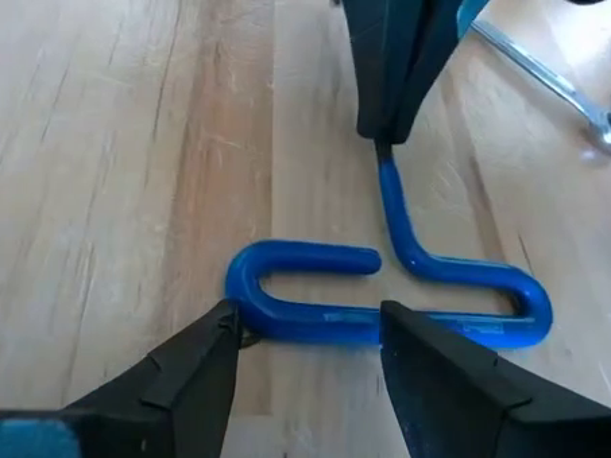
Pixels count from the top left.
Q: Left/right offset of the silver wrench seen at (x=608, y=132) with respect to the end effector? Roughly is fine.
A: 6in to the right
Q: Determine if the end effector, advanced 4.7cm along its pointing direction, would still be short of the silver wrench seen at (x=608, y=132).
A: yes
